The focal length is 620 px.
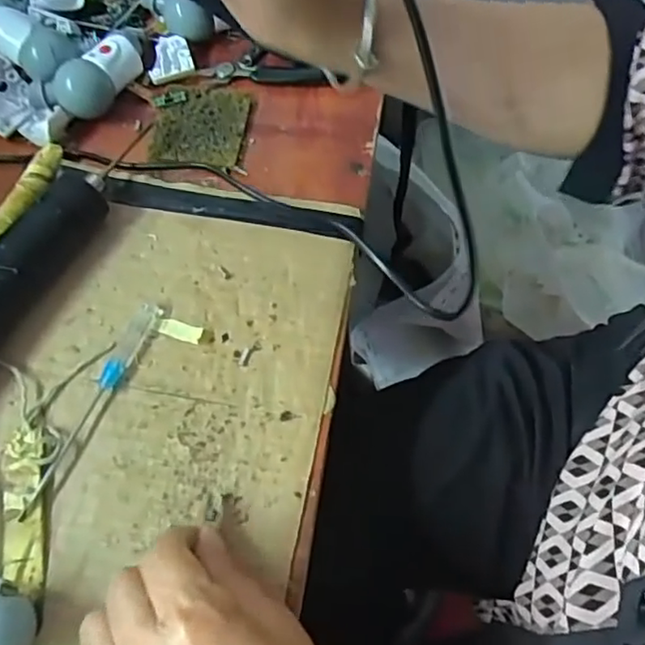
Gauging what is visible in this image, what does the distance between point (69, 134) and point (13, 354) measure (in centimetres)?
15.8

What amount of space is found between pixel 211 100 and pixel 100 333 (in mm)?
177

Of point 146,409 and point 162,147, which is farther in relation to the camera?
point 162,147

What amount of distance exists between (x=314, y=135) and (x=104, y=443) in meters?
0.232

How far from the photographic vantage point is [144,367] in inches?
13.42

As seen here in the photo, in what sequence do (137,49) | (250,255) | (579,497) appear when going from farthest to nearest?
1. (137,49)
2. (250,255)
3. (579,497)

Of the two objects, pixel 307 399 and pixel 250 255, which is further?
pixel 250 255

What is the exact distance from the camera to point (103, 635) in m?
0.247

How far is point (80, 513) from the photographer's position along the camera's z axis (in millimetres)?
310

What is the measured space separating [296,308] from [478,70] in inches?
6.07

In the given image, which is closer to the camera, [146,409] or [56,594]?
[56,594]

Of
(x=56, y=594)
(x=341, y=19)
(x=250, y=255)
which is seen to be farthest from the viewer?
(x=250, y=255)

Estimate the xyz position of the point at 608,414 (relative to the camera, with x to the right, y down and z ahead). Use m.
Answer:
(0.153, 0.049, 0.334)

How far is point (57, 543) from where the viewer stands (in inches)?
12.02

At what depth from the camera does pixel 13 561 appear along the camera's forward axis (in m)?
0.299

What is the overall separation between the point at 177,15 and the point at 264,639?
390 mm

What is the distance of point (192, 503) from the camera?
312 mm

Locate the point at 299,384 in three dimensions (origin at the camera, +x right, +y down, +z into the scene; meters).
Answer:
(-0.012, 0.033, 0.335)

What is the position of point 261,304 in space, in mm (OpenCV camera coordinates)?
(-35, -10, 355)

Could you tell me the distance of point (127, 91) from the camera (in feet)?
1.377

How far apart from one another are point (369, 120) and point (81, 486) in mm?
281

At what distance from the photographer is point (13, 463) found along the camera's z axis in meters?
0.317

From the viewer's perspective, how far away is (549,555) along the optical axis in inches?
13.09
